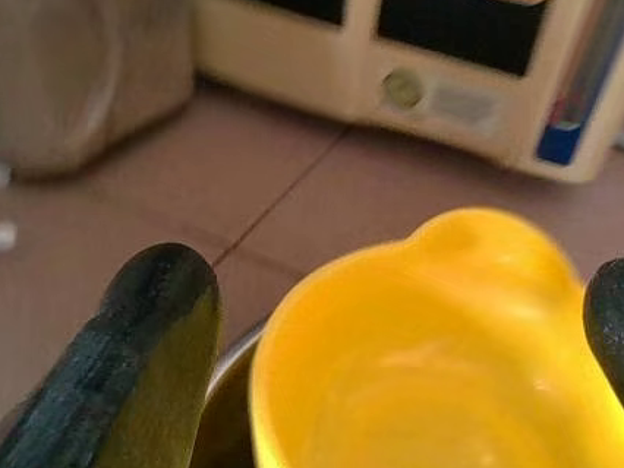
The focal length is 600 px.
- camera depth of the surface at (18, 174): 11 inches
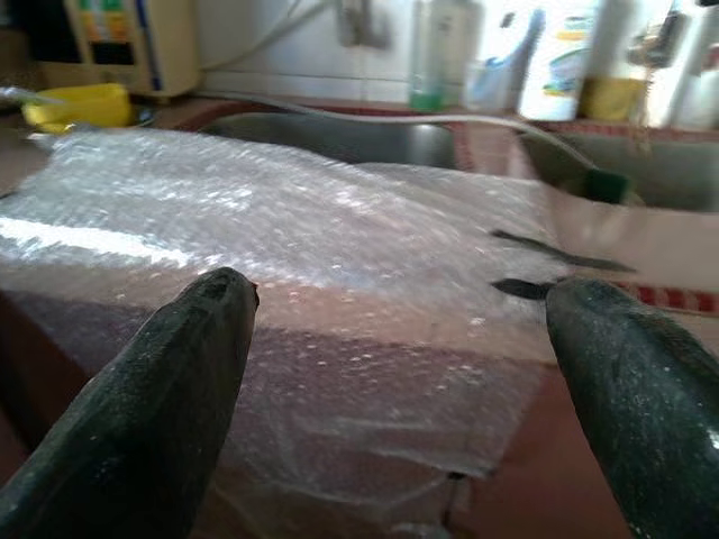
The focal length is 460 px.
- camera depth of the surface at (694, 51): 26 inches
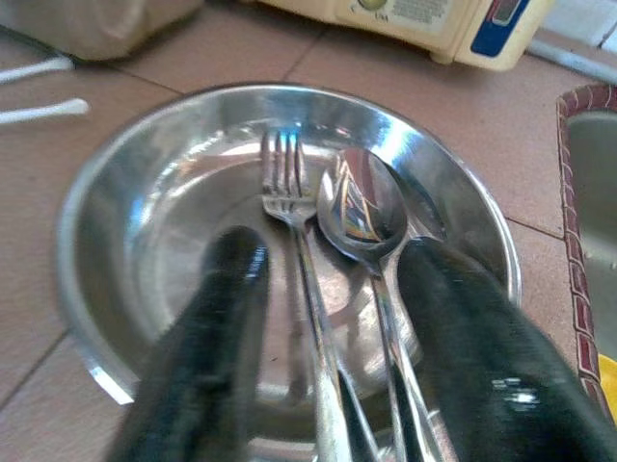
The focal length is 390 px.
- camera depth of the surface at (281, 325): 6 inches
